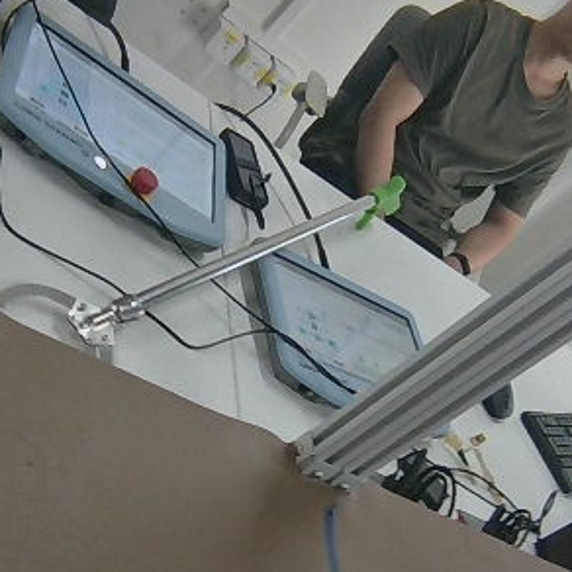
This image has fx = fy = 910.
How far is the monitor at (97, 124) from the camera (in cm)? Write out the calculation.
Actual size ≈ 29.6 cm
Edge pixels: (4, 61), (224, 211)
Size in the image = sqrt((224 - 4)^2 + (211 - 61)^2) = 266 px
Depth = focal length * actual size / size in the image = 910 * 29.6 / 266 = 101.3 cm
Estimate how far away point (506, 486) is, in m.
1.278
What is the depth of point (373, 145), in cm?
192.7
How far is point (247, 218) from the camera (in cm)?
119.7
